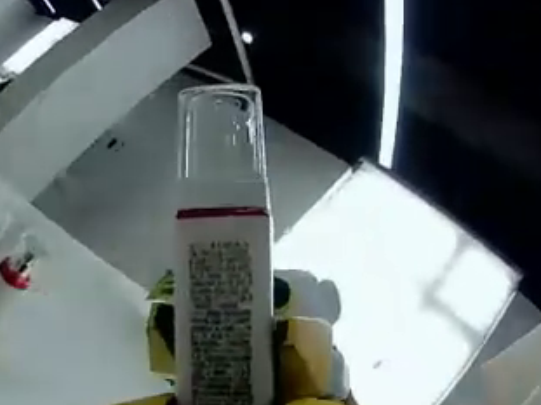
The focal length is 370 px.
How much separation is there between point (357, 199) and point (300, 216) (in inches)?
19.53

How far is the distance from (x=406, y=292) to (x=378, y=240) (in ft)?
1.504

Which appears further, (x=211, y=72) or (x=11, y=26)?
(x=11, y=26)

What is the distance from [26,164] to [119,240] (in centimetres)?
104.7

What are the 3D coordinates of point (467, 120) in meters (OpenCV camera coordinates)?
(1.343, -0.563, 2.202)

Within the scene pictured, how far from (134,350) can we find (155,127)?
308.3cm

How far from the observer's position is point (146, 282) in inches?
108.74

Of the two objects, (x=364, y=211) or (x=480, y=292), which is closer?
(x=480, y=292)

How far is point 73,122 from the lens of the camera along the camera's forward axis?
8.163ft

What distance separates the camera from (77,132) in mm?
2556

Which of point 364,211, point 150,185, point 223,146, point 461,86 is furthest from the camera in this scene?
point 150,185

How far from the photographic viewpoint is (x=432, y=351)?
2.255 meters

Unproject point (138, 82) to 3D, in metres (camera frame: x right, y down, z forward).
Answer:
(-1.038, -0.987, 2.726)

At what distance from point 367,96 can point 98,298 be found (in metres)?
2.457

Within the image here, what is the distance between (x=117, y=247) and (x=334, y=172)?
6.432ft

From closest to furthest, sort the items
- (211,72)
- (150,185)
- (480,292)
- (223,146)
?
(223,146) < (480,292) < (150,185) < (211,72)

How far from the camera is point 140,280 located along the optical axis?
2.774m

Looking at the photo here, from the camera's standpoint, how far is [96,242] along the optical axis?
2982 mm

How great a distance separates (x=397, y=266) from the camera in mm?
2613

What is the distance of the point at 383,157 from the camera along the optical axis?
262.6 cm

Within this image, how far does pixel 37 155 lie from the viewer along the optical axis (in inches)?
93.97

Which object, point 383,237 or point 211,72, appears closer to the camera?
point 383,237

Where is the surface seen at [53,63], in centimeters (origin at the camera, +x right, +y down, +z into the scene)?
(-162.3, -111.1, 232.4)
